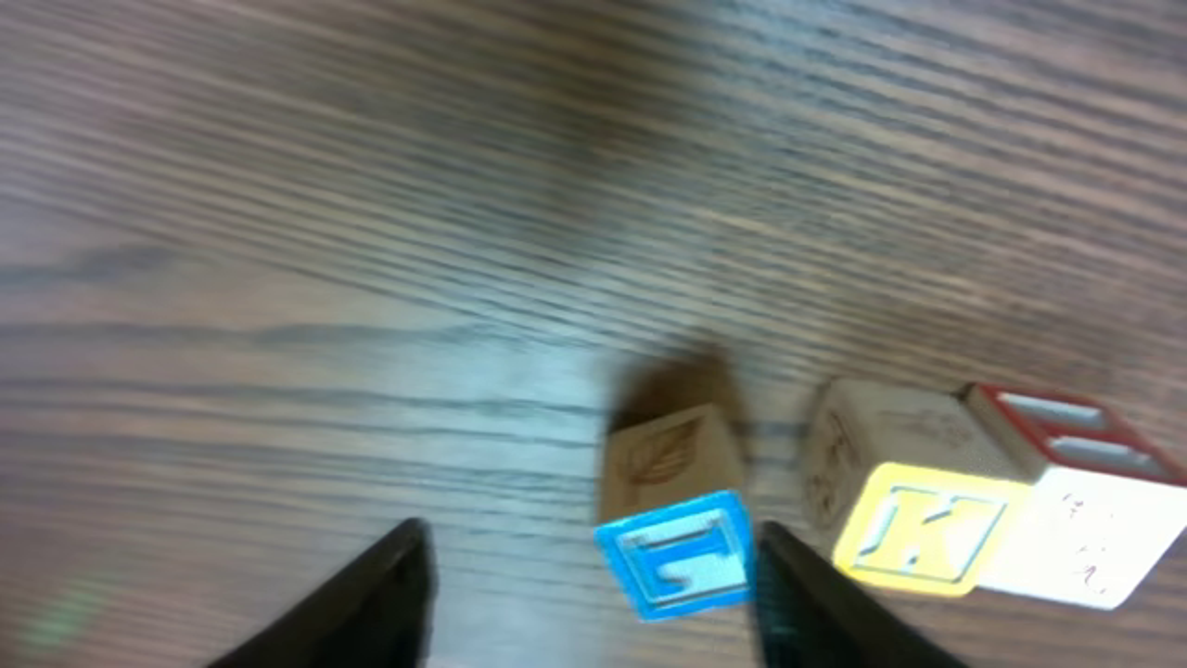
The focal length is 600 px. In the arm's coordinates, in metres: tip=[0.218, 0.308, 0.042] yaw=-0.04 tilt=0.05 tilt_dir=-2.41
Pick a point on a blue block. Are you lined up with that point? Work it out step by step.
Blue block: at (677, 548)
Where the gripper would land: (596, 387)
Error right in the picture ≈ 0.018 m
Error up in the picture ≈ -0.017 m
Picture right, in the arm's axes = (cos(yaw), sin(yaw)) = (cos(-0.04), sin(-0.04)) = (0.999, -0.040)
Picture up, in the arm's axes = (-sin(yaw), cos(yaw)) = (0.040, 0.999)
Move = error right × picture right + error up × picture up = 0.018 × (0.999, -0.040) + (-0.017) × (0.040, 0.999) = (0.017, -0.018) m
New position = tip + move = (0.218, 0.308) + (0.017, -0.018) = (0.235, 0.290) m
Length of the move = √(0.017² + (-0.018)²) = 0.025 m
Lined up (within 0.02 m)? 0.025 ≥ 0.02, so no
